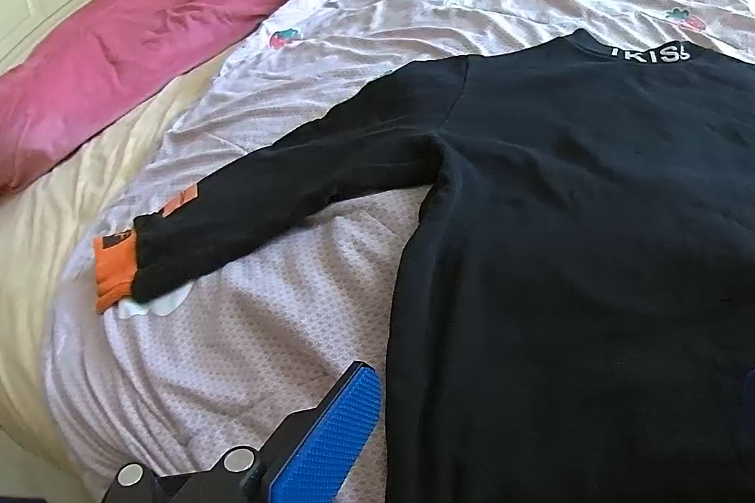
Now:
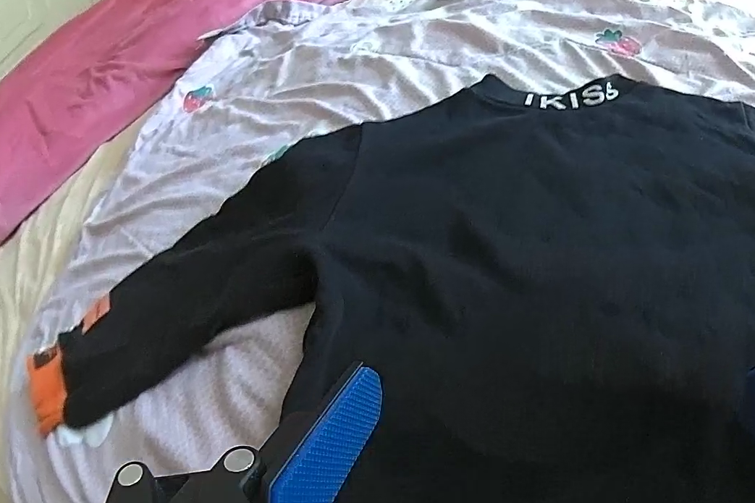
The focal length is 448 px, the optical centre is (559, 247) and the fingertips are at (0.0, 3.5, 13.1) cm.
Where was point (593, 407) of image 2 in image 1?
[689, 272]
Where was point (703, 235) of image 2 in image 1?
out of view
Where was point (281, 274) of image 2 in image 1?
[402, 157]
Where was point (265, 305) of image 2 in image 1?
[380, 182]
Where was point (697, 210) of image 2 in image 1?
out of view
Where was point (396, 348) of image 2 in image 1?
[512, 219]
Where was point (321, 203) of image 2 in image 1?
[435, 109]
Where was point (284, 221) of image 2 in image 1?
[399, 121]
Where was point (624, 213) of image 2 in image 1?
[702, 143]
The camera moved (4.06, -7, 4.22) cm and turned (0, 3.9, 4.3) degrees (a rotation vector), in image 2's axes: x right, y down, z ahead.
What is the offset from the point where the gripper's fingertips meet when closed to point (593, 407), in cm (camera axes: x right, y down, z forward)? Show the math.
Same point in image 1: (689, 272)
Lens distortion: small
With the camera's turn undone = (689, 272) rotated by (0, -3.9, -4.3) degrees = (658, 263)
Shift in y = 263 − 407 = -144 px
Pixels from centre = 263 − 247 = 16 px
Depth = (focal length × move down − pixels from centre × move ahead) ÷ shift = (448 × (-7) − 16 × 4.22) ÷ (-144) = (-3136 − 67.52) ÷ (-144) = -3203.52 ÷ (-144) = 22.2 cm
Right of the camera ≈ 1.8 cm
Down from the camera ≈ 8.3 cm
From the fingertips = (right, down, depth) − fingertips = (1.8, 8.3, 22.2) − (0.0, 3.5, 13.1) = (1.8, 4.8, 9.1) cm
Between the fingers? no
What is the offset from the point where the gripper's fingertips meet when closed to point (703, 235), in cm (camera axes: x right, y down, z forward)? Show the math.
Same point in image 1: out of view, so can't triangulate
Depth ≈ 30.2 cm
Right of the camera ≈ 10.1 cm
Down from the camera ≈ -0.8 cm
From the fingertips = (right, down, depth) − fingertips = (10.1, -0.8, 30.2) − (0.0, 3.5, 13.1) = (10.1, -4.3, 17.1) cm
Between the fingers? no
